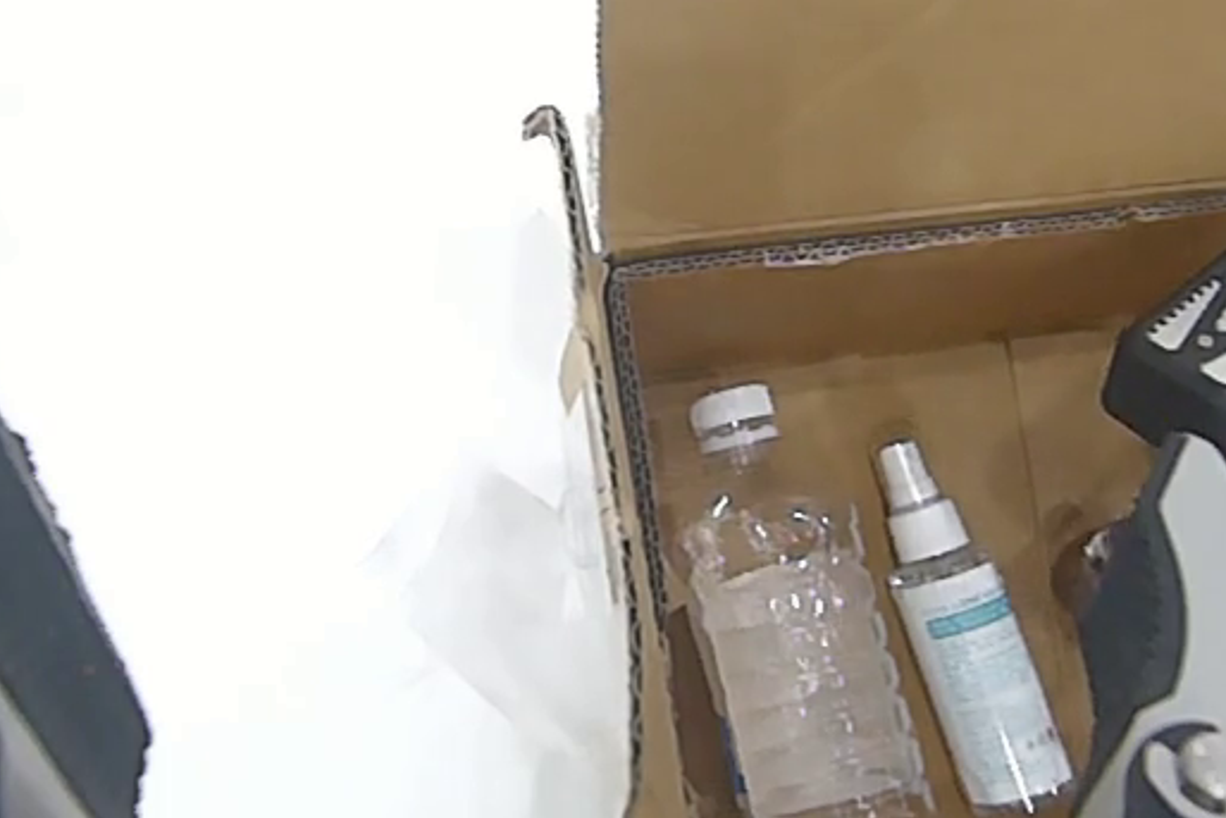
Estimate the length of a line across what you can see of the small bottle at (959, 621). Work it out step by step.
Actual size ~ 13.9 cm
Endpoints: (893, 445), (1030, 811)
Size in the image = sqrt((1030 - 893)**2 + (811 - 445)**2) = 391 px
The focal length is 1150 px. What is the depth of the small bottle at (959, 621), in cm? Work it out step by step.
Depth = focal length * actual size / size in the image = 1150 * 13.9 / 391 = 40.9 cm
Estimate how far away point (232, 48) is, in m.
0.460
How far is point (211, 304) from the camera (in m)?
0.443
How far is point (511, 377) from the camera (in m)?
0.450
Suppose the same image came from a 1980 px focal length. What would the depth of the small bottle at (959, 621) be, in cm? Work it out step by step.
Depth = focal length * actual size / size in the image = 1980 * 13.9 / 391 = 70.4 cm
